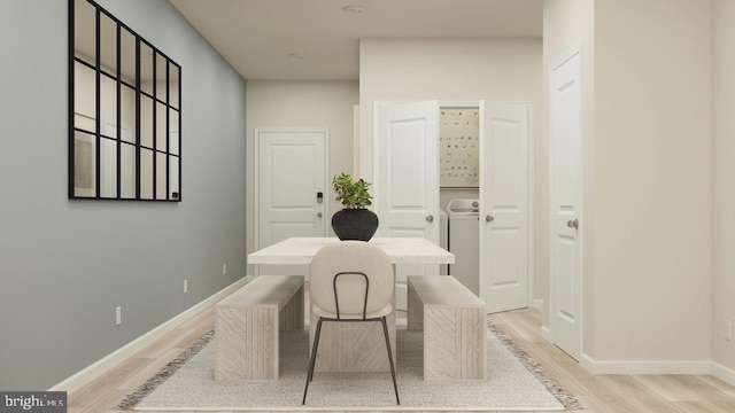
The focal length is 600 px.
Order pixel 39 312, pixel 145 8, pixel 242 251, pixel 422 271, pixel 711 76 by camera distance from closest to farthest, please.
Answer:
1. pixel 39 312
2. pixel 711 76
3. pixel 145 8
4. pixel 422 271
5. pixel 242 251

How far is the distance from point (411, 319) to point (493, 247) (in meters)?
1.27

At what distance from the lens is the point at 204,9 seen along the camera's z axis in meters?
4.84

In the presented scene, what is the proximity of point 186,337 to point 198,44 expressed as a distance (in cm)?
267

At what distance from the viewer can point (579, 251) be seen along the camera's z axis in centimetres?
355

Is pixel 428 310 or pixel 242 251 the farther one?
pixel 242 251

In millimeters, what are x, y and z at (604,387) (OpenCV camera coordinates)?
(1212, 924, 3090)

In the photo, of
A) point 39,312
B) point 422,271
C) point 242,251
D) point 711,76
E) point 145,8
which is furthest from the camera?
point 242,251

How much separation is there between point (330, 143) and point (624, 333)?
4.91 m

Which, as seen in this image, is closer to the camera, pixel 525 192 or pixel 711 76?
pixel 711 76

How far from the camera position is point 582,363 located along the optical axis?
11.5 feet

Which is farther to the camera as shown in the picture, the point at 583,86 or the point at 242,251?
the point at 242,251

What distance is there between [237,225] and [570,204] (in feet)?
14.1

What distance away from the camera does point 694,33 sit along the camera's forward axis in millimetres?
3336

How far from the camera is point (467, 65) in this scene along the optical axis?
5.71 metres

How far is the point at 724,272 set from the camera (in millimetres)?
3225

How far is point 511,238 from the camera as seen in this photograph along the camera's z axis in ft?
18.0

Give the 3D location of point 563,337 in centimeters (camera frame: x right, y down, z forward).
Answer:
(125, 84, 386)

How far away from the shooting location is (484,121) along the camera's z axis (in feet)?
17.3

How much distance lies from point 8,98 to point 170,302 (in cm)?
237

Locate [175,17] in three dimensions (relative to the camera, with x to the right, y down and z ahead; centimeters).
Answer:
(-153, -150, 480)

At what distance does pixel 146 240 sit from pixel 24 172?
58.9 inches

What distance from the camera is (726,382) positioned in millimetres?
3166
